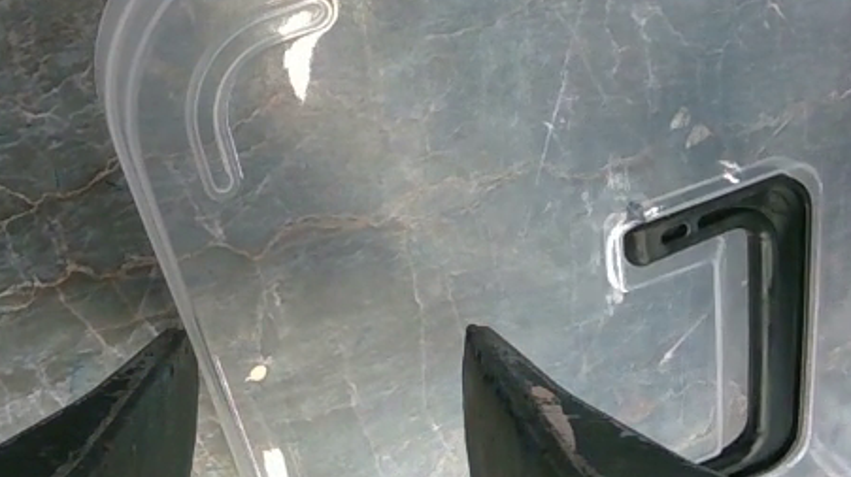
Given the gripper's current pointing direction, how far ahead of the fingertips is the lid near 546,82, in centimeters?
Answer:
About 4.7 cm
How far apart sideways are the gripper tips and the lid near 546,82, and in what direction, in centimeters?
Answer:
Right 4.3 cm
